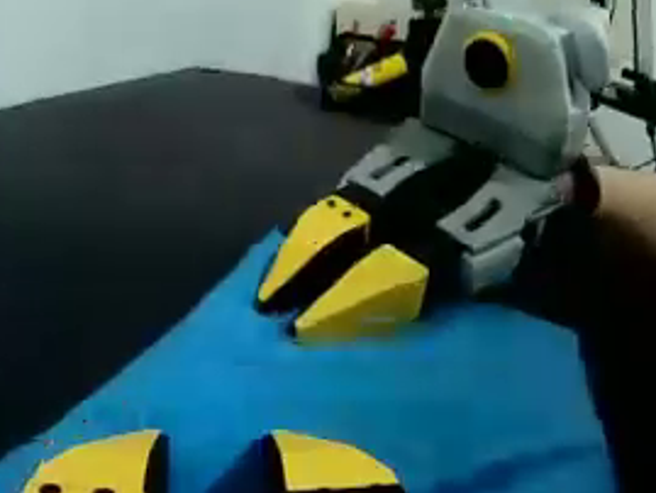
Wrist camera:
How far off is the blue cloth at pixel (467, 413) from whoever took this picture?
In camera coordinates, the blue cloth at pixel (467, 413) has a depth of 6.3 inches.
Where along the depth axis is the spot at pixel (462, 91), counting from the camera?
The camera is separated from the spot at pixel (462, 91) by 8.8 inches.
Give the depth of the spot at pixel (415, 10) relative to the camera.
Measured from the camera, the spot at pixel (415, 10) is 84.7 inches away.
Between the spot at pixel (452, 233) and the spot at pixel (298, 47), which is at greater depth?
As for the spot at pixel (452, 233) and the spot at pixel (298, 47), the farther away is the spot at pixel (298, 47).
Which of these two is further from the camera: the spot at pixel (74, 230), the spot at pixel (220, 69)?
In this photo, of the spot at pixel (74, 230) and the spot at pixel (220, 69), the more distant one is the spot at pixel (220, 69).
